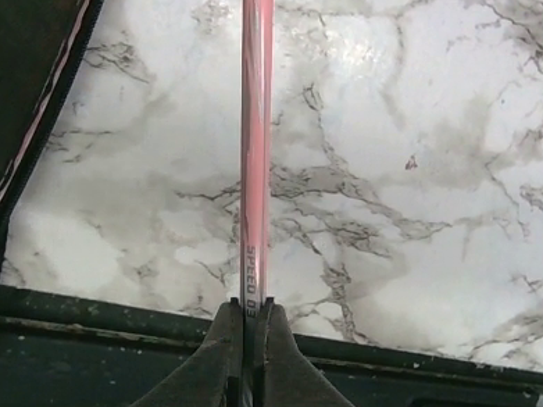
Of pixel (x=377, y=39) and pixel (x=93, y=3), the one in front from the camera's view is pixel (x=93, y=3).
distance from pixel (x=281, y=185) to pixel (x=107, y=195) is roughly 0.084 meters
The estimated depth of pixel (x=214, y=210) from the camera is 0.270 meters.
